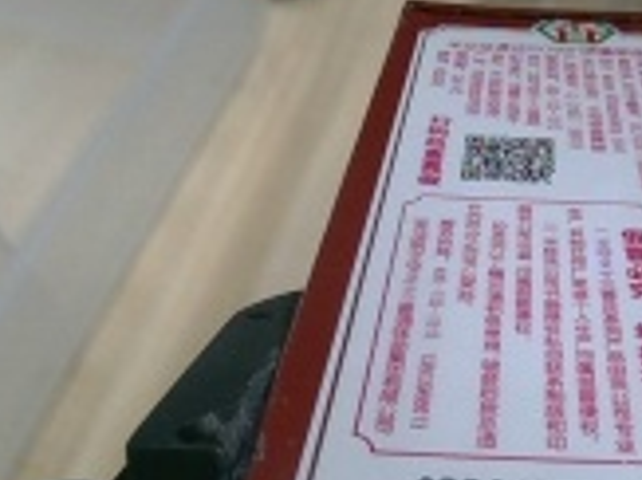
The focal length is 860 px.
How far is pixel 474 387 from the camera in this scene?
0.227 feet

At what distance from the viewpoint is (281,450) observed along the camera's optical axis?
6.7 cm

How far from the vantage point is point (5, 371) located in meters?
0.17

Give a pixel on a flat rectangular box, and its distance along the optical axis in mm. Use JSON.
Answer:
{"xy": [600, 336], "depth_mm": 72}

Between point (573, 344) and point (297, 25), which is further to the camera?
point (297, 25)

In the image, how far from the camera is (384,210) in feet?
0.30

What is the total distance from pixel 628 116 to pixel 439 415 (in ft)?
0.18

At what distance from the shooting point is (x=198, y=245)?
0.23 meters

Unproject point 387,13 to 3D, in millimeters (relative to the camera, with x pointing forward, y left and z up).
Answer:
(286, -23, 74)

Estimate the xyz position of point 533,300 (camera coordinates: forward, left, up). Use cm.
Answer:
(7.7, -2.0, -0.6)

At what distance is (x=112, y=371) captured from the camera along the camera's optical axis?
0.21 meters

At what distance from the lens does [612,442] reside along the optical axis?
6.3cm

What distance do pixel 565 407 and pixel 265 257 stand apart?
0.16m

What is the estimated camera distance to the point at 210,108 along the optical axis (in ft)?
0.81

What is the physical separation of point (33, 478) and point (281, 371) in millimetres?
135

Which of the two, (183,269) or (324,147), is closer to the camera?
(183,269)

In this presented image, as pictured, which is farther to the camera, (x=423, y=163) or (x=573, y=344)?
(x=423, y=163)

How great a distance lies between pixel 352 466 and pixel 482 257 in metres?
0.03
